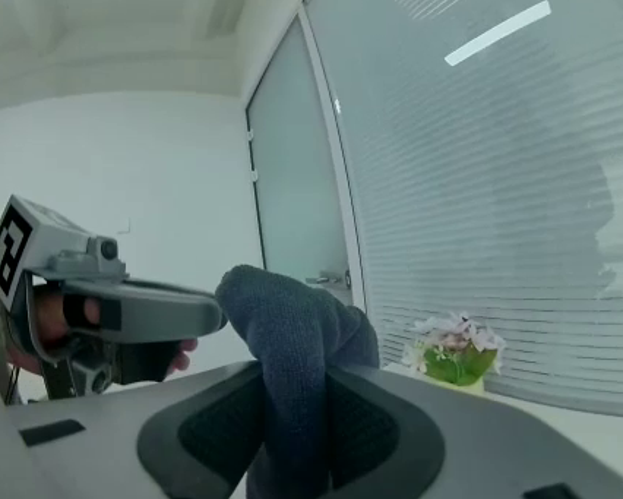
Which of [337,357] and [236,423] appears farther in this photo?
[337,357]

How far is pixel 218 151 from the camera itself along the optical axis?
142.6cm

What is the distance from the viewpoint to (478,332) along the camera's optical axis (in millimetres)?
351

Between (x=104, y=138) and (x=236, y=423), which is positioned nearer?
(x=236, y=423)

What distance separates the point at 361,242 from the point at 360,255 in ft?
0.146

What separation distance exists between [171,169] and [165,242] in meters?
0.498

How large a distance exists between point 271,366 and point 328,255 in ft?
2.715

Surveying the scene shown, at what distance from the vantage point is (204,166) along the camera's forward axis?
4.495ft

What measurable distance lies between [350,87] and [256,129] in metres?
0.932

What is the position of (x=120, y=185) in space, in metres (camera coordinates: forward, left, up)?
(1.081, 1.203, 0.415)

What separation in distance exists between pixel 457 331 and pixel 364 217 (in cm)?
43.7

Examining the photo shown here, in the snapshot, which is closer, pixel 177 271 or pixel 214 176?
pixel 177 271

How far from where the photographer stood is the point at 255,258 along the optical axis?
4.965 ft

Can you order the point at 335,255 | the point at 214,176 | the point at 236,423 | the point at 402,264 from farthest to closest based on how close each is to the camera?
the point at 214,176 → the point at 335,255 → the point at 402,264 → the point at 236,423

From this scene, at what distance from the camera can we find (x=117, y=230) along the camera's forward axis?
1.065 metres

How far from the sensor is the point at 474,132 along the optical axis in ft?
1.297

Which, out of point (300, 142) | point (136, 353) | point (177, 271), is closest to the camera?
point (136, 353)

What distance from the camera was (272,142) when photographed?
3.977ft

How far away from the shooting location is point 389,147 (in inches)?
23.31

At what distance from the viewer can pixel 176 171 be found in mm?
1271

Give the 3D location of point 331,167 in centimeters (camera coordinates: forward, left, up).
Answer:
(81.8, -7.8, 31.4)

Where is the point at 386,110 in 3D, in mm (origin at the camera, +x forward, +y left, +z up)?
(573, -226, 404)

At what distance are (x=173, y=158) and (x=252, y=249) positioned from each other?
841mm
